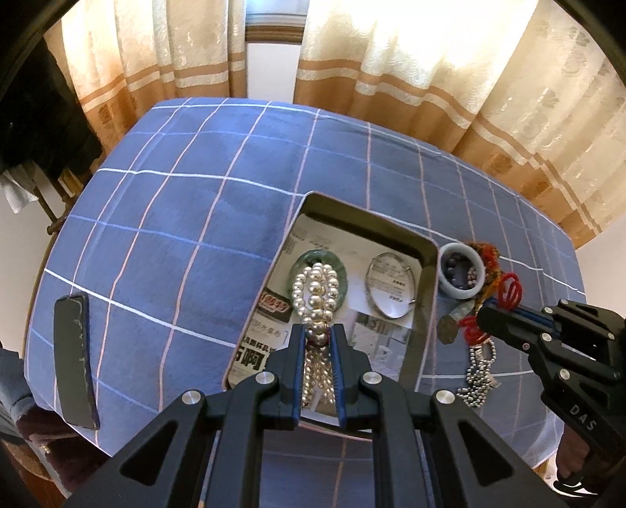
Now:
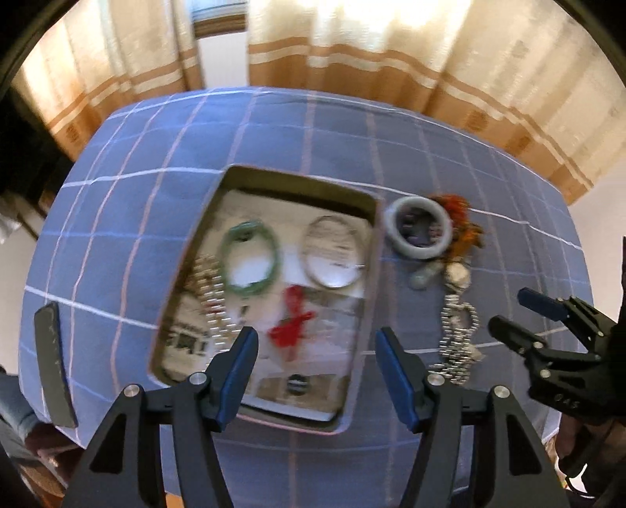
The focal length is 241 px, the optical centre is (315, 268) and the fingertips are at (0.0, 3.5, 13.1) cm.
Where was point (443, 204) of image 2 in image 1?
[478, 251]
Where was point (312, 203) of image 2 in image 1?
[374, 238]
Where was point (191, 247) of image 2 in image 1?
[273, 268]
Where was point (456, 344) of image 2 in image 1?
[479, 372]
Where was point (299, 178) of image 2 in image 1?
[369, 215]
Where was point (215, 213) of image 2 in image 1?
[289, 236]
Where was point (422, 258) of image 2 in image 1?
[461, 299]
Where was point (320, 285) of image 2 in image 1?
[381, 315]
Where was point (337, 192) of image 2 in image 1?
[400, 232]
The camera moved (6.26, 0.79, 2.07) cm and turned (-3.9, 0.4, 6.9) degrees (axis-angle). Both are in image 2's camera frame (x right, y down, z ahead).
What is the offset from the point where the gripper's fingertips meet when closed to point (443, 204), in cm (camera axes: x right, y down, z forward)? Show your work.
Same point in image 1: (478, 251)
Lens distortion: too large to triangulate
Estimated depth ~ 24.1 cm
Right of the camera ~ 14.6 cm
Down from the camera ~ -7.4 cm
From the fingertips = (right, down, depth) - fingertips = (14.6, -7.4, 24.1) - (0.0, 3.5, 13.1) = (14.6, -10.9, 11.0) cm
If I closed now, would that point be between the fingertips? no
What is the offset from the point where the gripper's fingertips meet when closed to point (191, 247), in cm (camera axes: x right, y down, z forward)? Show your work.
Same point in image 1: (273, 268)
Lens distortion: too large to triangulate
Estimated depth ~ 17.8 cm
Right of the camera ~ -10.1 cm
Down from the camera ~ -1.8 cm
From the fingertips = (right, down, depth) - fingertips = (-10.1, -1.8, 17.8) - (0.0, 3.5, 13.1) = (-10.1, -5.3, 4.7) cm
If I closed now, would that point be between the fingertips? no
